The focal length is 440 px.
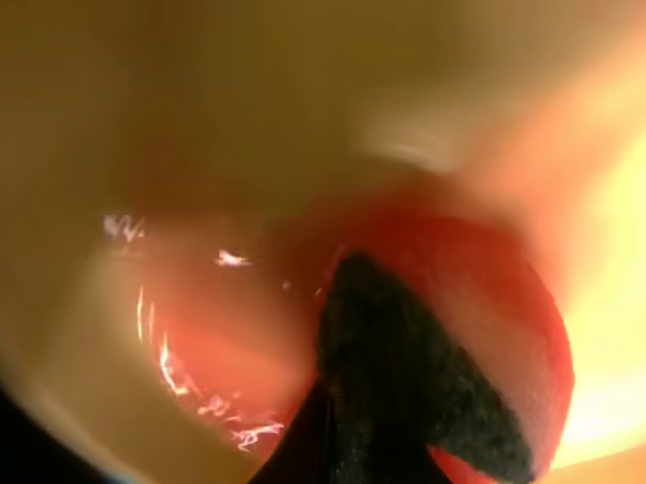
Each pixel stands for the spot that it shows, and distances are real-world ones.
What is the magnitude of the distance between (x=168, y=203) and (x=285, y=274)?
0.027 metres

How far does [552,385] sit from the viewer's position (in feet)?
0.299

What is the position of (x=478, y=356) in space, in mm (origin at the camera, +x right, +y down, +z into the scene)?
(30, 22, 81)

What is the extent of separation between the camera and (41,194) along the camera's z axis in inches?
3.30

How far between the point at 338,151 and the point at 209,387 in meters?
0.065

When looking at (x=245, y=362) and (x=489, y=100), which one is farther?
(x=245, y=362)

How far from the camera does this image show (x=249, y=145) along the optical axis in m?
0.080

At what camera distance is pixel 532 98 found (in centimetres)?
7.4

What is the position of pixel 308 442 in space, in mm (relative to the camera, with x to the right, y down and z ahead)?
(-2, 30, 64)

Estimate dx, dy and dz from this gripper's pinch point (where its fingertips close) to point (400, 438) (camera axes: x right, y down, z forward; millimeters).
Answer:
(7, -4, -30)

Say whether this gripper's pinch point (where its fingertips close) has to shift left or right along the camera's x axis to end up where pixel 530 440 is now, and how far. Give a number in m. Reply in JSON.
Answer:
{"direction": "right", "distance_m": 0.037}

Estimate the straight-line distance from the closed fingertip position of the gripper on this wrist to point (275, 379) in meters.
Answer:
0.018

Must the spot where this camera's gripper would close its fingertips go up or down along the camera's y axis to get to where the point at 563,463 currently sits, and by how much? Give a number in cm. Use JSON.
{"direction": "down", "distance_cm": 3.7}

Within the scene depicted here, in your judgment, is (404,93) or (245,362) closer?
(404,93)

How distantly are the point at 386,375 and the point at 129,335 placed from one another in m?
0.060

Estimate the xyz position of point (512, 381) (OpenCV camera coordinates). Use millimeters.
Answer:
(37, 27, 84)

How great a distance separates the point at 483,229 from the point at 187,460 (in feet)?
0.308

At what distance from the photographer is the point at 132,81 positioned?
7.3cm

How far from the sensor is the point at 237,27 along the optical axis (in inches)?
2.65

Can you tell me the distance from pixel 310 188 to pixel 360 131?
0.048 feet

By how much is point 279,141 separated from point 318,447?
51mm

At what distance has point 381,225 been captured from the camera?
3.52 inches

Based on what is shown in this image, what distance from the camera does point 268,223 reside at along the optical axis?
88 mm

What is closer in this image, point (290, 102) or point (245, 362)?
point (290, 102)

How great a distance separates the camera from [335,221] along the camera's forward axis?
0.290ft
